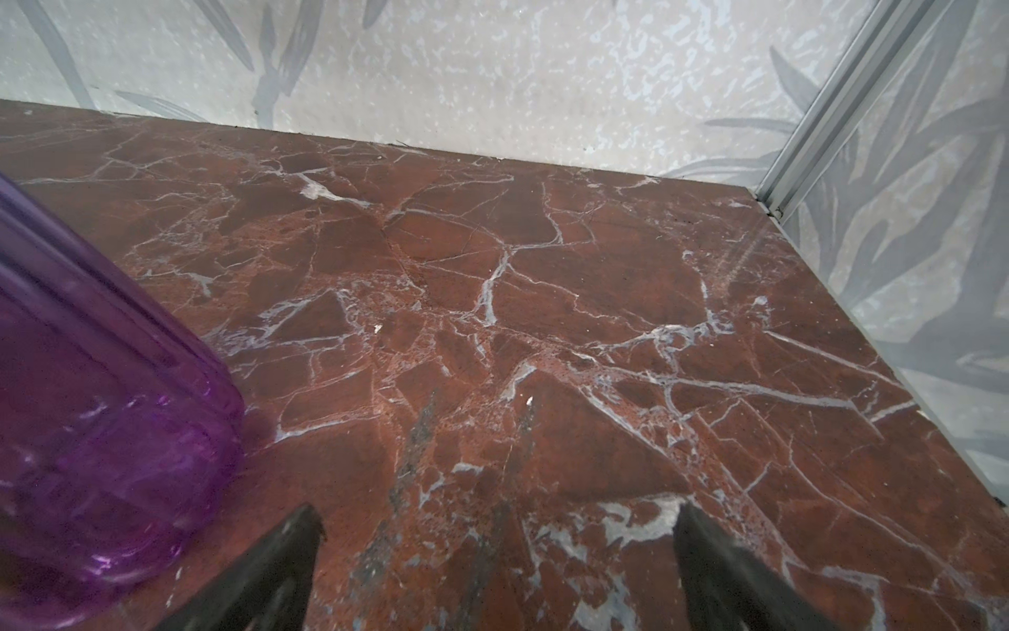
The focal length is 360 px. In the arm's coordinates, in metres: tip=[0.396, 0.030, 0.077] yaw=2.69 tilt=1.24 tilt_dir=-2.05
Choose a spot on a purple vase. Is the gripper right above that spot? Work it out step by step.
Purple vase: pixel (99, 383)
Where the gripper would land: (473, 579)
Offset right in the image ≈ -0.125 m
Offset up in the image ≈ 0.038 m
Image right, in the arm's axes = (cos(yaw), sin(yaw)) = (cos(2.69), sin(2.69)) = (-0.900, 0.436)
Image up, in the arm's axes = (-sin(yaw), cos(yaw)) = (-0.436, -0.900)
Move = offset right × image right + offset up × image up = -0.125 × (-0.900, 0.436) + 0.038 × (-0.436, -0.900) = (0.096, -0.089) m
Target = tip + move = (0.396, 0.030) + (0.096, -0.089) = (0.492, -0.059) m
Distance to move = √(0.096² + (-0.089)²) = 0.131 m
Lined up (within 0.02 m)? 0.131 ≥ 0.02, so no
